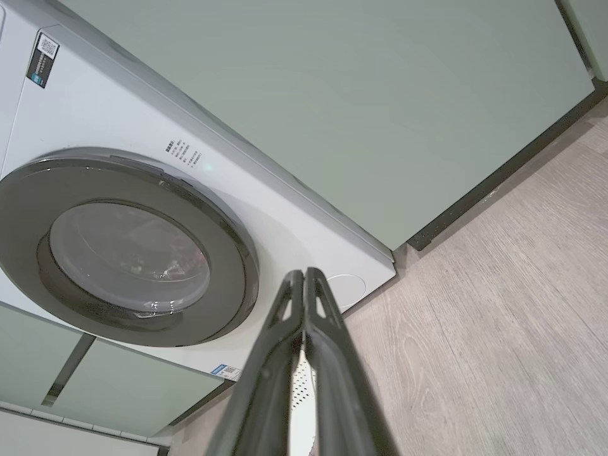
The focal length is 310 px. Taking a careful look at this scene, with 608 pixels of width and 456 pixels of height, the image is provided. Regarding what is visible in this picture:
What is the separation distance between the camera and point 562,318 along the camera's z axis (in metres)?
0.42

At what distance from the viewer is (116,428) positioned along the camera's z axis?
43.89 inches

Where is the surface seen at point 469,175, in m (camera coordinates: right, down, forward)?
(0.298, -0.093, 0.549)

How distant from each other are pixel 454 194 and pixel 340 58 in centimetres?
32.3

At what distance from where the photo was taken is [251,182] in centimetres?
51.6

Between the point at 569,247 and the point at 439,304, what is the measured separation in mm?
228

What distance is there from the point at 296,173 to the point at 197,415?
3.740 feet

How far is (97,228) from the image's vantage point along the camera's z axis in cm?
58.2

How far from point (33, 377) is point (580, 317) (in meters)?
1.30

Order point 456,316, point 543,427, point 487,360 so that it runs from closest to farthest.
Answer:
1. point 543,427
2. point 487,360
3. point 456,316

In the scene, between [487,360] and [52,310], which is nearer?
[487,360]

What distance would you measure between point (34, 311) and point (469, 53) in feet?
3.25

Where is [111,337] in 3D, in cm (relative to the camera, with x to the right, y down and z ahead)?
(-44.7, 25.6, 70.1)

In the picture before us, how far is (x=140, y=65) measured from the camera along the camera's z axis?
16.47 inches

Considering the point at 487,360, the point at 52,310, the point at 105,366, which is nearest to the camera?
the point at 487,360

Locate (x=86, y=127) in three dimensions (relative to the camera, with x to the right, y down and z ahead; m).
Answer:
(-0.322, -0.149, 0.445)

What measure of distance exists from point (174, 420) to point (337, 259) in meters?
1.02

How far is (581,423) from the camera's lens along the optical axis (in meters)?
0.35

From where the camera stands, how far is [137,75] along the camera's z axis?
16.64 inches

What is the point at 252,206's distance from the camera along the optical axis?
544 mm

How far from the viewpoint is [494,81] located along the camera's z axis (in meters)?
0.45

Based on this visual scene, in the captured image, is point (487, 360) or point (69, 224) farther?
point (69, 224)

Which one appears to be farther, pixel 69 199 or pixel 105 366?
pixel 105 366
